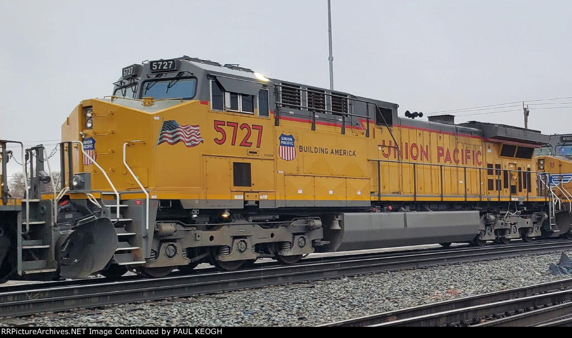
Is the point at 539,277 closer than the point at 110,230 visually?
No

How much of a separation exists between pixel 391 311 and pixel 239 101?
5331mm

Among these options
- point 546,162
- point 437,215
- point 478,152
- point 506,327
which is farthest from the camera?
point 546,162

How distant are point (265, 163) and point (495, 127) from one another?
938 centimetres

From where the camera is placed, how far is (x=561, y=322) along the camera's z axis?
242 inches

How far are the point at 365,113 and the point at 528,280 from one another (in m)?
5.25

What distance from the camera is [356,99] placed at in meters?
13.1

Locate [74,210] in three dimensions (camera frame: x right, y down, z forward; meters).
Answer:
(-3.31, 0.65, 8.98)

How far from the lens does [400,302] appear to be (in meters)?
8.18

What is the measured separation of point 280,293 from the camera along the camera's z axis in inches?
339

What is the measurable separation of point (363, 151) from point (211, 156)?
444 centimetres

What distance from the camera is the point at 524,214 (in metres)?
18.6

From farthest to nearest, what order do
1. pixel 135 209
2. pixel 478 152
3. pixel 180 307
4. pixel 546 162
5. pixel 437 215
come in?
pixel 546 162 → pixel 478 152 → pixel 437 215 → pixel 135 209 → pixel 180 307

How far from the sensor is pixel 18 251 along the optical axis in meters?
7.04

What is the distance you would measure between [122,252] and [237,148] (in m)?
2.86

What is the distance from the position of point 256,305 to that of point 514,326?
3219 millimetres

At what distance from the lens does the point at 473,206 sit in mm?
16641

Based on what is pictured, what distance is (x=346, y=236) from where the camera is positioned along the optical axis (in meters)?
12.1

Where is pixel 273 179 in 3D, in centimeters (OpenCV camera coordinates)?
(-24, 20, 1108)

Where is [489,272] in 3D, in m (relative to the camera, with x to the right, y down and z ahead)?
(3.94, 2.00, 11.14)

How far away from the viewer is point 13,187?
1430 centimetres

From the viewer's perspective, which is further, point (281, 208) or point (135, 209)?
point (281, 208)
